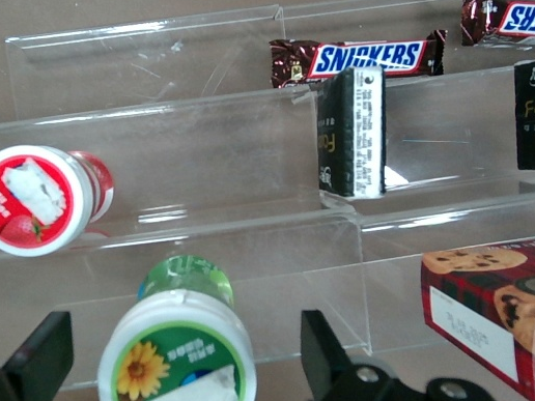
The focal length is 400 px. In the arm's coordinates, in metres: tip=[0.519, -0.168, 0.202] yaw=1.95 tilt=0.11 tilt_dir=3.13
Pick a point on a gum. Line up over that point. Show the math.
Gum: pixel (177, 361)
Spot straight below the gripper: (188, 316)
Gap right in the picture ≈ -0.003 m
Gap up in the picture ≈ -0.008 m
Picture right, in the arm's axes = (cos(yaw), sin(yaw)) = (cos(1.95), sin(1.95)) = (-0.370, 0.929)
Picture up, in the arm's axes = (-sin(yaw), cos(yaw)) = (-0.929, -0.370)
Move = gap right × picture right + gap up × picture up = -0.003 × (-0.370, 0.929) + (-0.008) × (-0.929, -0.370) = (0.009, 0.000) m
Goal = tip + move = (0.519, -0.168) + (0.009, 0.000) = (0.528, -0.168) m
Length of the move = √(0.009² + 0.000²) = 0.009 m
Already lined up (within 0.02 m)? 0.009 < 0.02, so yes
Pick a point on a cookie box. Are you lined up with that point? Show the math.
Cookie box: pixel (488, 309)
Spot straight below the gripper: (188, 316)
Gap right in the picture ≈ 0.125 m
Gap up in the picture ≈ -0.003 m
Picture right, in the arm's axes = (cos(yaw), sin(yaw)) = (cos(1.95), sin(1.95)) = (-0.370, 0.929)
Picture up, in the arm's axes = (-sin(yaw), cos(yaw)) = (-0.929, -0.370)
Move = gap right × picture right + gap up × picture up = 0.125 × (-0.370, 0.929) + (-0.003) × (-0.929, -0.370) = (-0.043, 0.117) m
Goal = tip + move = (0.519, -0.168) + (-0.043, 0.117) = (0.476, -0.051) m
Length of the move = √((-0.043)² + 0.117²) = 0.125 m
Lined up (within 0.02 m)? 0.125 ≥ 0.02, so no
